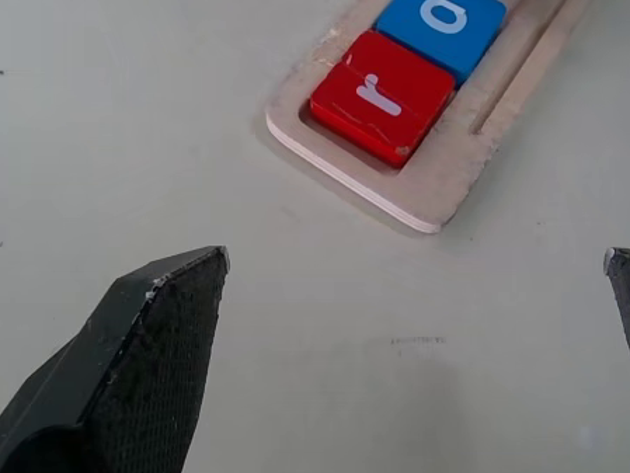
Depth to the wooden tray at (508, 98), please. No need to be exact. It's 15 centimeters away.
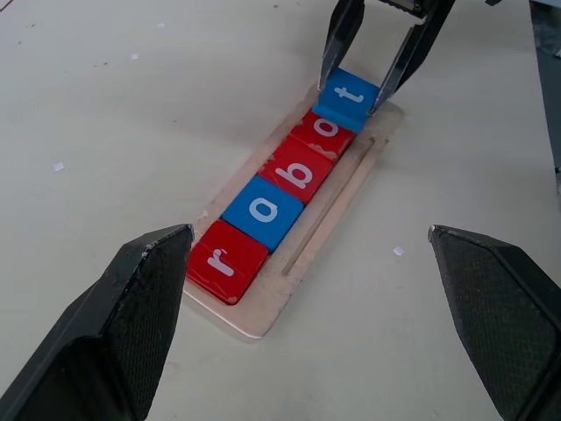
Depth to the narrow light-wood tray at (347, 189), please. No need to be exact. It's 19 centimeters away.
